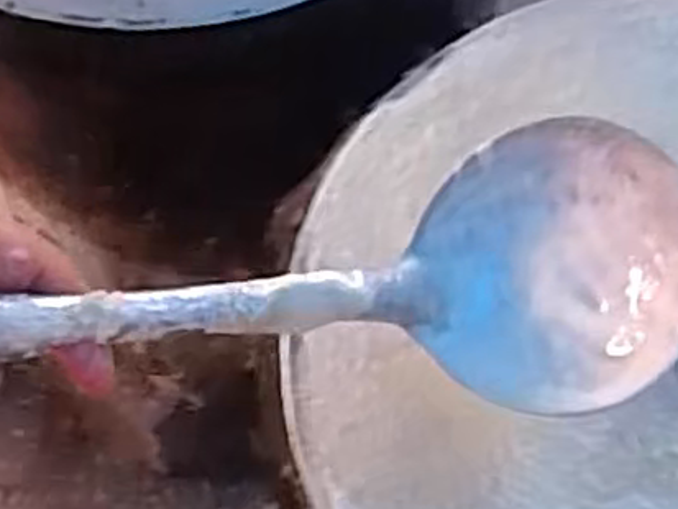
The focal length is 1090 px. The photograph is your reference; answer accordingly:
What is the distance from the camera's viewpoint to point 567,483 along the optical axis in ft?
1.415

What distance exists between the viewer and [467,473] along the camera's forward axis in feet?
1.413

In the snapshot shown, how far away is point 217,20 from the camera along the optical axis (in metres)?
0.541

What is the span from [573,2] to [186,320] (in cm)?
30.8

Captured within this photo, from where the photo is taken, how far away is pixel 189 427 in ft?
4.178

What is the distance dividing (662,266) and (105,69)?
32.0 centimetres

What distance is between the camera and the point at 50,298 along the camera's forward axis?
305mm

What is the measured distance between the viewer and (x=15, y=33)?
54.0cm

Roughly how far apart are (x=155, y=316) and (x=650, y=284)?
15.9cm

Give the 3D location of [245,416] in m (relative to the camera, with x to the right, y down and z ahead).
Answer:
(-0.112, 0.193, 1.268)

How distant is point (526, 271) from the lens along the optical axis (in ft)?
1.240

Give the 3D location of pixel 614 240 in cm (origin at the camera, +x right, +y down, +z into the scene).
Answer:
(8.9, -0.3, 36.6)

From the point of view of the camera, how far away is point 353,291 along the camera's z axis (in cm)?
34.0

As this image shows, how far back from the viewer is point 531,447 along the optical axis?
17.17 inches

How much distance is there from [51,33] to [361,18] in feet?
0.513

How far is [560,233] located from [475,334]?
0.148 ft

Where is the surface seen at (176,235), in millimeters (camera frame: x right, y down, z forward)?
(-111, -11, 735)
